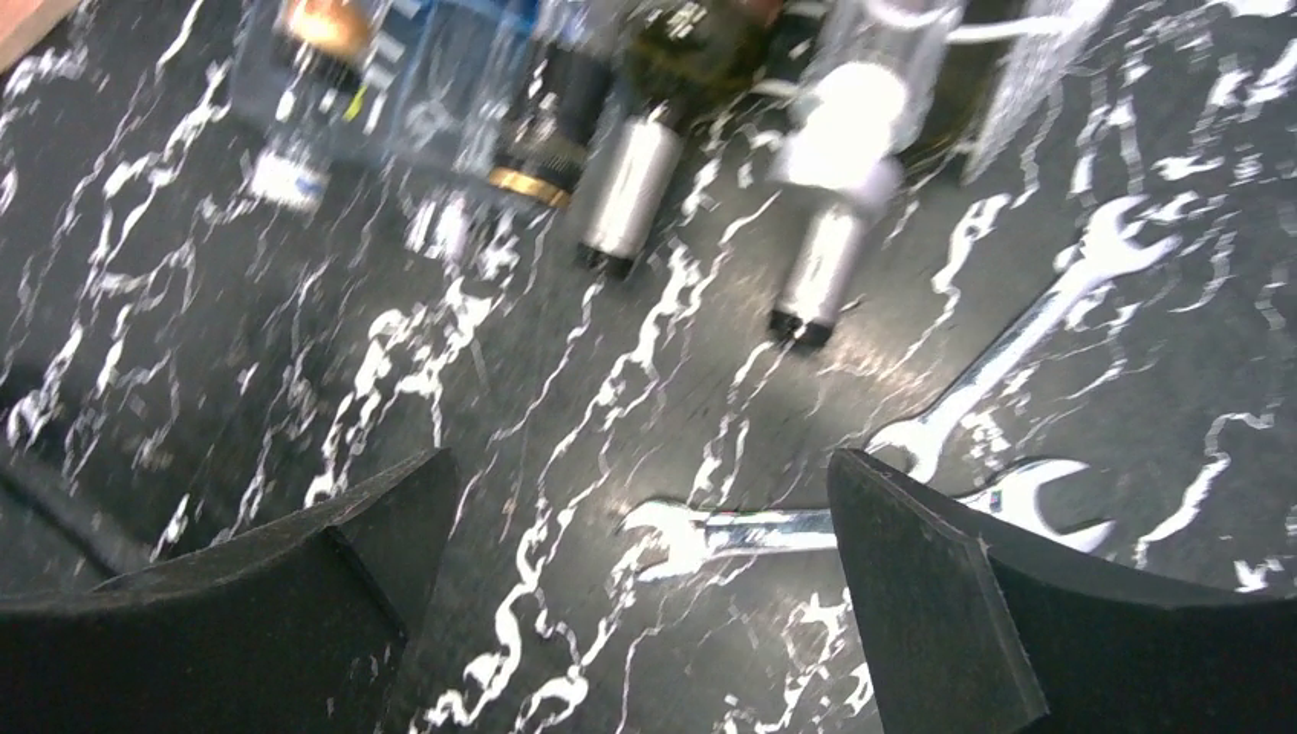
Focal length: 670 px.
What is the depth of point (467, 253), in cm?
36.8
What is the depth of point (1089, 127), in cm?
30.4
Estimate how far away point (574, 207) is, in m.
0.35
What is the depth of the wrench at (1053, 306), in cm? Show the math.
True size: about 14.6 cm
Edge pixels: (902, 450), (1136, 228)
Apparent size = sqrt((1136 - 902)^2 + (450 - 228)^2) = 323 px
Depth = focal length * true size / apparent size = 670 * 14.6 / 323 = 30.3 cm
